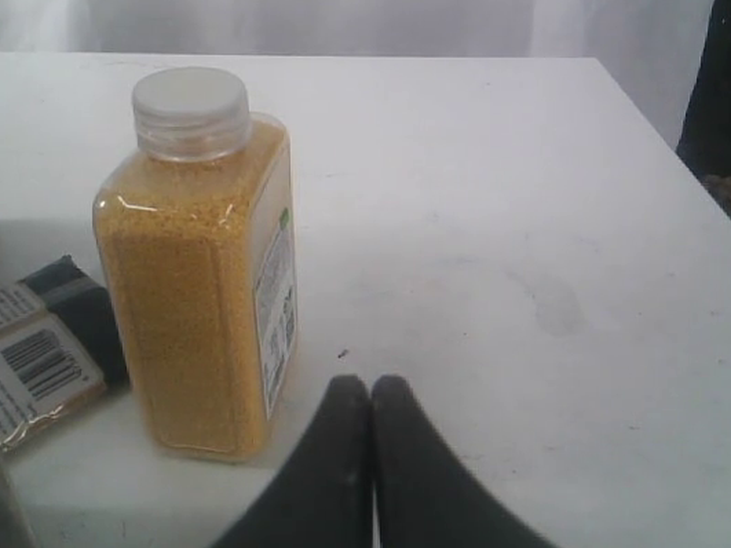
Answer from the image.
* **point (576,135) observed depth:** 566 millimetres
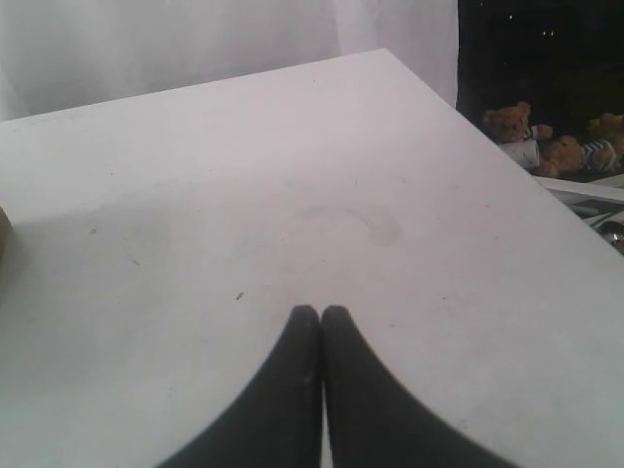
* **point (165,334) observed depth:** 339 millimetres
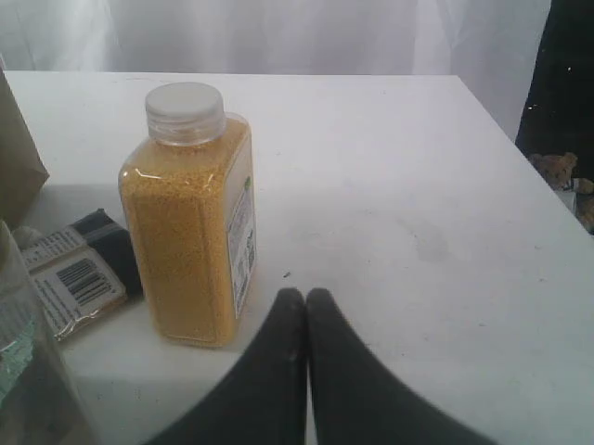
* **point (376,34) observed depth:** 735 millimetres
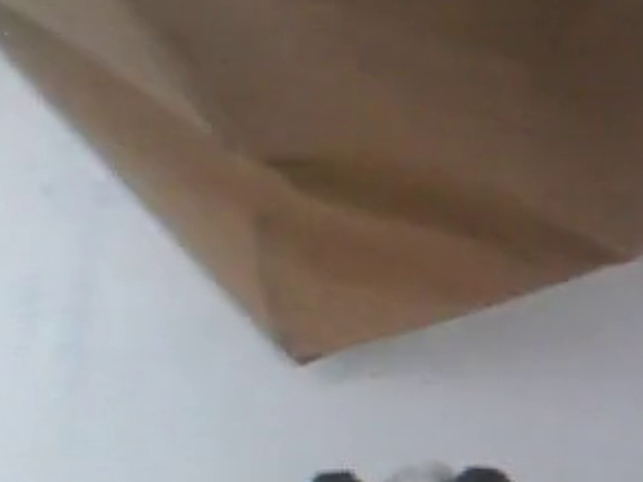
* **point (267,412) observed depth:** 230 millimetres
